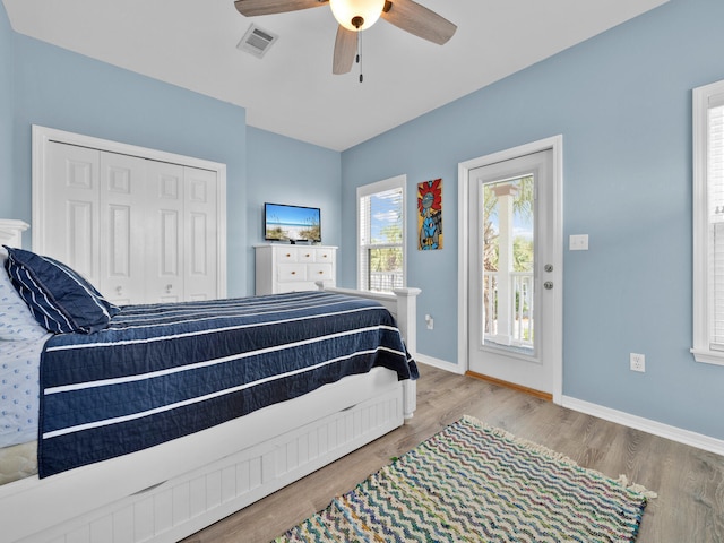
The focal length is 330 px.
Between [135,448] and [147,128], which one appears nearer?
[135,448]

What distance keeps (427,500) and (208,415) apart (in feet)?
3.40

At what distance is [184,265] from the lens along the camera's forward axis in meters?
3.14

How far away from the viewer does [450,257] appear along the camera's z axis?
11.1 ft

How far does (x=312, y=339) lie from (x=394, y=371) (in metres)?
0.66

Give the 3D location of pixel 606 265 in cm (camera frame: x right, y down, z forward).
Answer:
(173, -4, 232)

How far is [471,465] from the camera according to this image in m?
1.75

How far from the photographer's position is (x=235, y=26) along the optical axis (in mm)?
2314

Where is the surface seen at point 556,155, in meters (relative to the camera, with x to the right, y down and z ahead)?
(1.51, -0.90, 2.56)

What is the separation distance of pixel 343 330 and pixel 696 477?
6.37 feet

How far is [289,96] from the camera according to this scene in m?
3.26

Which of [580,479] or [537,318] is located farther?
[537,318]

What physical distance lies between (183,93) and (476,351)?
12.2 ft

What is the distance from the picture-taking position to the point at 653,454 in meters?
1.88

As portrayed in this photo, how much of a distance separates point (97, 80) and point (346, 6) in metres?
2.38

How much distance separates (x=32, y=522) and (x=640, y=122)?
11.6ft

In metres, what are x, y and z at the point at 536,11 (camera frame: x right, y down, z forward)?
(1.14, -1.70, 2.15)

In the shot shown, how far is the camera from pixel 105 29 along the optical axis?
2.35m

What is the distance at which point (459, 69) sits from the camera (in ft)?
9.15

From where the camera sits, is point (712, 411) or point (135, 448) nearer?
point (135, 448)

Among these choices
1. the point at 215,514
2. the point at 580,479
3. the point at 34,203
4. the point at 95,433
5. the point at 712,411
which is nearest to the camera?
the point at 95,433

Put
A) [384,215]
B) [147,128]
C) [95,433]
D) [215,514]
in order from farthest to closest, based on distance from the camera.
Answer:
1. [384,215]
2. [147,128]
3. [215,514]
4. [95,433]

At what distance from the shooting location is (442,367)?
3420 mm
